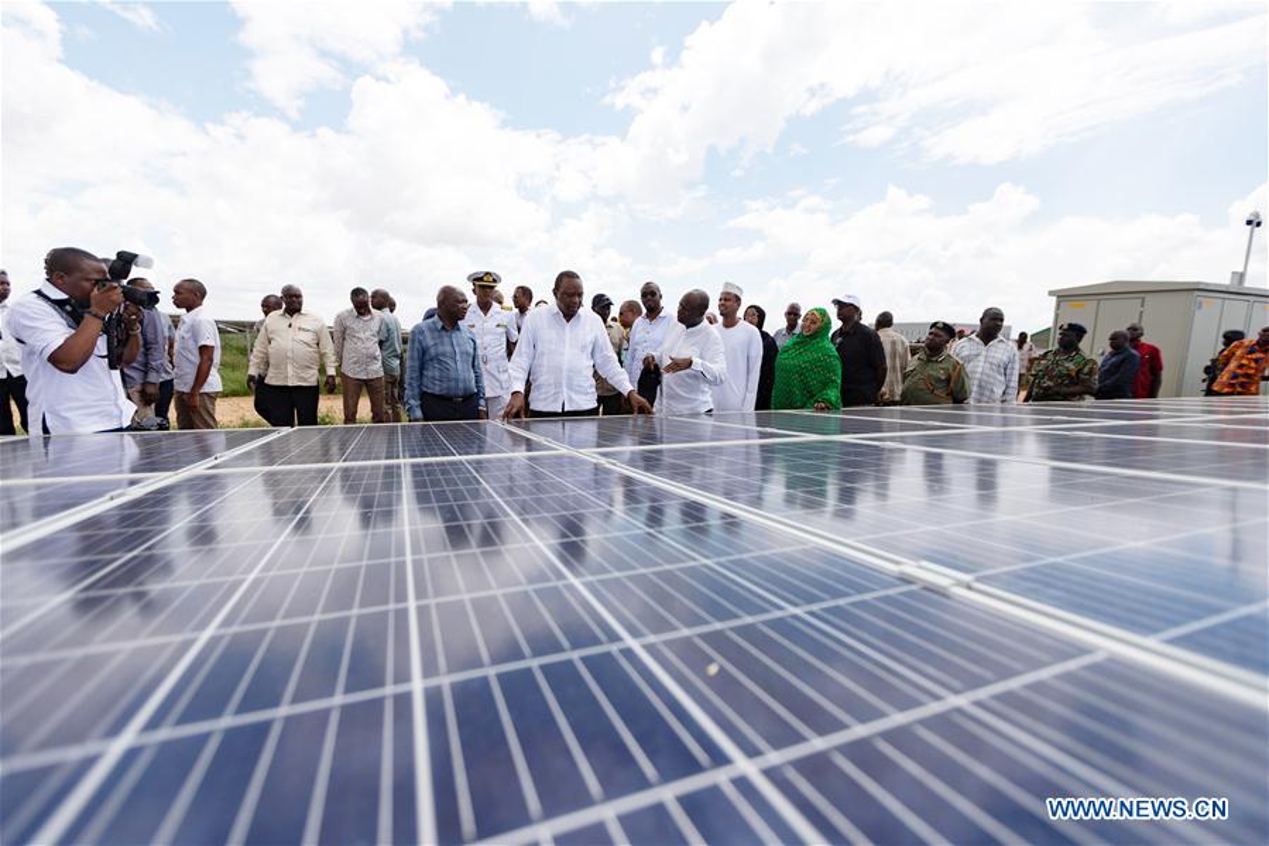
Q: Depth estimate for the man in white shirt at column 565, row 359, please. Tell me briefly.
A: It's roughly 13.7 ft from the lens.
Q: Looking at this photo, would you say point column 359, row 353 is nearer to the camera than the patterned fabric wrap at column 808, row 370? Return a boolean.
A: False
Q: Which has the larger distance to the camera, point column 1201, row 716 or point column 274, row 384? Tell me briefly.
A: Probably point column 274, row 384.
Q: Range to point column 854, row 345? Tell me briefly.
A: About 16.6 ft from the camera.
